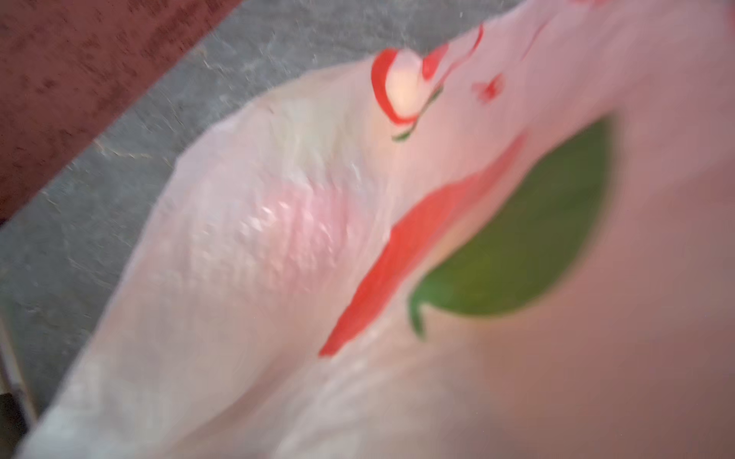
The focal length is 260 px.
the surface at x=204, y=78 distance to camera - 0.29 m
viewer distance to the surface at x=378, y=35 - 0.26 m
range to the surface at x=119, y=124 - 0.29 m
nearer item, the surface at x=276, y=389 vs the surface at x=109, y=133 - the surface at x=276, y=389
the surface at x=155, y=108 observed depth - 0.29 m
the surface at x=72, y=165 camera distance - 0.29 m
